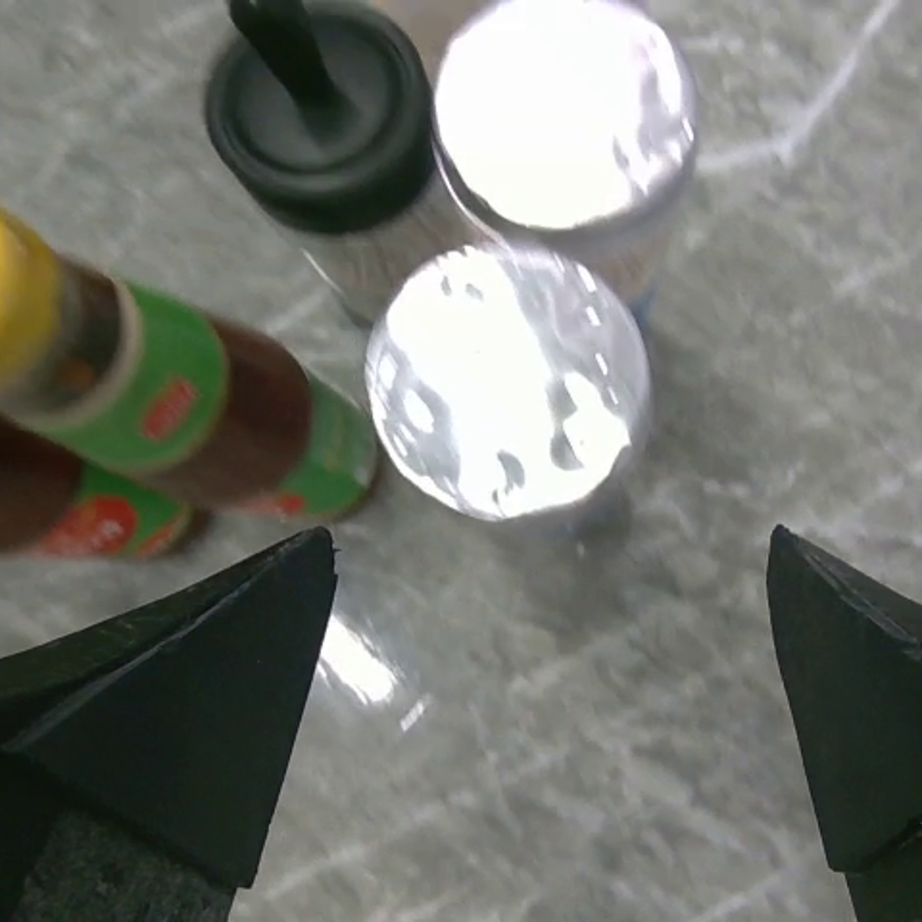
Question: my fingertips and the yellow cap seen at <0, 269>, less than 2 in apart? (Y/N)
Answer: N.

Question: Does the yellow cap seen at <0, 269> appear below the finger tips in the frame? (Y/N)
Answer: N.

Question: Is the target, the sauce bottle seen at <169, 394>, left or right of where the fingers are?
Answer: left

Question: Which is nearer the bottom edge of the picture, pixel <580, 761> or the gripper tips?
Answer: Pixel <580, 761>.

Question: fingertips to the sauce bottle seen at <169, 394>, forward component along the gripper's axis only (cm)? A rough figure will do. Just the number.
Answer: 3

